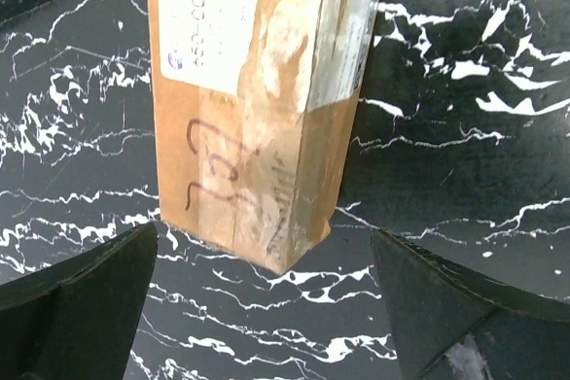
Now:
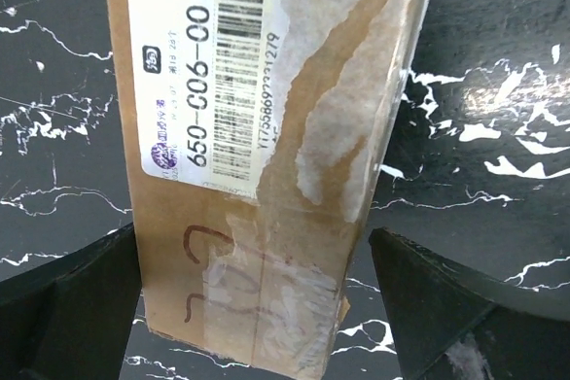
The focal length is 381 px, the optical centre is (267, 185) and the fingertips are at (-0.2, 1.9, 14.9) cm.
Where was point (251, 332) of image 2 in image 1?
[232, 219]
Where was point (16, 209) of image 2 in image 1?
[94, 150]
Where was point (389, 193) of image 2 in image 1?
[390, 132]
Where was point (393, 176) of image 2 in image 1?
[393, 114]
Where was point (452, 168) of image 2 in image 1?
[446, 105]
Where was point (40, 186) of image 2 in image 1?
[112, 129]
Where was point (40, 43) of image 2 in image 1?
[121, 6]
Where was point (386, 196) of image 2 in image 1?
[388, 135]
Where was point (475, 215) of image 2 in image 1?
[469, 153]
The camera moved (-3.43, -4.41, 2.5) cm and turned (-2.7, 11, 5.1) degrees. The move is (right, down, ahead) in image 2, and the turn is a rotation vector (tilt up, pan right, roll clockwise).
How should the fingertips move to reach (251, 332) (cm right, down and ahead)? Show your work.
In image 1: (232, 219)
Lens distortion: small
Corrected for the turn = (232, 219) rotated by (2.7, -11, -5.1) degrees = (159, 208)
Shift in y = 208 - 332 = -124 px
Pixels from centre = 208 - 185 = 23 px
Depth = (focal length * move down - pixels from centre * move ahead) / shift = (381 * (-4.41) - 23 * 2.5) / (-124) = (-1680.21 - 57.5) / (-124) = -1737.71 / (-124) = 14.0 cm
Right of the camera = (x - centre x) * depth / focal length = (251 - 267) * 14.0 / 381 = -0.6 cm
Down from the camera = (y - centre y) * depth / focal length = (332 - 185) * 14.0 / 381 = 5.4 cm
Offset = (right, down, depth) - fingertips = (-0.6, 5.4, 14.0) - (-0.2, 1.9, 14.9) = (-0.4, 3.5, -0.9) cm
If I closed now, would that point be between the fingertips? maybe
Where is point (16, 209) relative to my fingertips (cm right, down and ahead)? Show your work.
In image 1: (94, 150)
Lens distortion: small
Corrected for the turn = (94, 150) rotated by (2.7, -11, -5.1) degrees = (-9, 148)
Shift in y = 148 - 209 = -61 px
Pixels from centre = 148 - 185 = -37 px
Depth = (focal length * move down - pixels from centre * move ahead) / shift = (381 * (-4.41) - (-37) * 2.5) / (-61) = (-1680.21 - (-92.5)) / (-61) = -1587.71 / (-61) = 26.0 cm
Right of the camera ~ -17.4 cm
Down from the camera ~ 1.7 cm
Offset = (right, down, depth) - fingertips = (-17.4, 1.7, 26.0) - (-0.2, 1.9, 14.9) = (-17.2, -0.2, 11.1) cm
If I closed now, would that point be between the fingertips? no
